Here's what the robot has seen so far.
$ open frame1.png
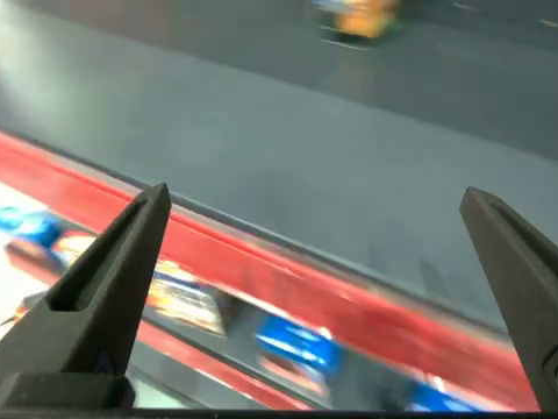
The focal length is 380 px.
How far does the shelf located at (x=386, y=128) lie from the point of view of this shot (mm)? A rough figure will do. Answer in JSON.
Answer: {"estimate_mm": 286}
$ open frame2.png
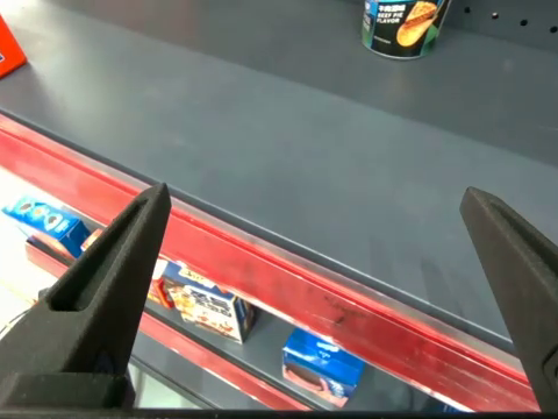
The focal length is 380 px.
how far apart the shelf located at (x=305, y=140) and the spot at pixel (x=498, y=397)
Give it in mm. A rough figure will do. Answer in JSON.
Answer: {"estimate_mm": 199}
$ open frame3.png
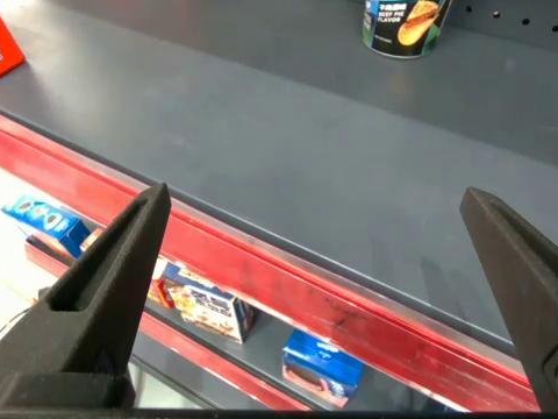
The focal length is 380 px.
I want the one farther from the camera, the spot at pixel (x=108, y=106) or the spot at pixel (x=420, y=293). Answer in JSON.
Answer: {"estimate": "spot at pixel (x=108, y=106)"}
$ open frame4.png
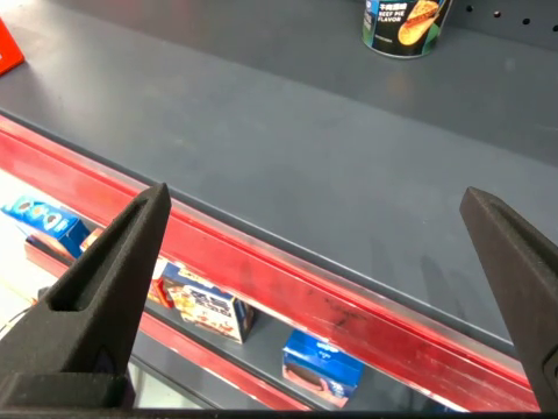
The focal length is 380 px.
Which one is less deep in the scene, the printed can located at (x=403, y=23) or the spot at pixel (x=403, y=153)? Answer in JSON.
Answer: {"estimate": "spot at pixel (x=403, y=153)"}
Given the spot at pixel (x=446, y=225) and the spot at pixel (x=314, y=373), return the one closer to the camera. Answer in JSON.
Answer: {"estimate": "spot at pixel (x=446, y=225)"}
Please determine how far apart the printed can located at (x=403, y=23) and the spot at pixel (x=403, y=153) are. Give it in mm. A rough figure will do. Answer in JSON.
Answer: {"estimate_mm": 130}
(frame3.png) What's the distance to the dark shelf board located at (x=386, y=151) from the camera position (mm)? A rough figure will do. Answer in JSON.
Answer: {"estimate_mm": 273}
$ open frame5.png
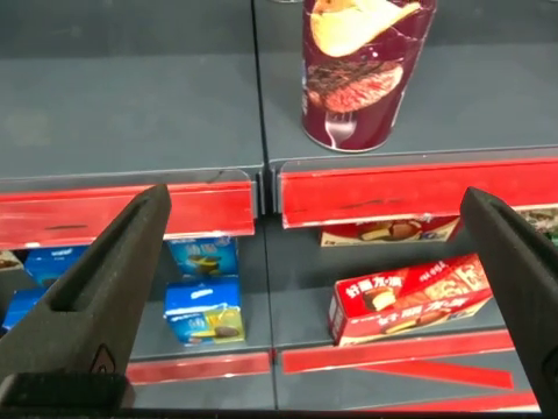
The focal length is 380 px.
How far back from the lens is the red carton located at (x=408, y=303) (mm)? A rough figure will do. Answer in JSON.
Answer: {"estimate_mm": 491}
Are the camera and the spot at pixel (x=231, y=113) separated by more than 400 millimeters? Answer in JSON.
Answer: {"estimate": false}
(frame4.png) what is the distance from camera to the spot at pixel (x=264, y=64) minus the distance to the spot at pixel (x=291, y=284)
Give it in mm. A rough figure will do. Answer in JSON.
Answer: {"estimate_mm": 113}
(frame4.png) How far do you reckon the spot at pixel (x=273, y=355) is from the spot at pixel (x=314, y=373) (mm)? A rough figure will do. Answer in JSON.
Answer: {"estimate_mm": 106}
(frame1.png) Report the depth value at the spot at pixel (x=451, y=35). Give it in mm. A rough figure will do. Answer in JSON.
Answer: {"estimate_mm": 364}
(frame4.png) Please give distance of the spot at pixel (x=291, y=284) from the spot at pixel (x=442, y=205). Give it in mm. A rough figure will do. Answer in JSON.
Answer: {"estimate_mm": 112}
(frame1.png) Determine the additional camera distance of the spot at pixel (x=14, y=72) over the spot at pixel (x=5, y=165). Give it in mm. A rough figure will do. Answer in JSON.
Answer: {"estimate_mm": 43}
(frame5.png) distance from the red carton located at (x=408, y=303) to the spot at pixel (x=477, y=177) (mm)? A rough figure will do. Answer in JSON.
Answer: {"estimate_mm": 279}
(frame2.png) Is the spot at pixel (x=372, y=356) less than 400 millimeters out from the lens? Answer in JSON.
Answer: {"estimate": true}
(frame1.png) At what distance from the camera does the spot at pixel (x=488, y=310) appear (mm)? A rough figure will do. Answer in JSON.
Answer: {"estimate_mm": 202}
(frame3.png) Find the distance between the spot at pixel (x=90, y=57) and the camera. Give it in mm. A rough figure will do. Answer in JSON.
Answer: {"estimate_mm": 338}
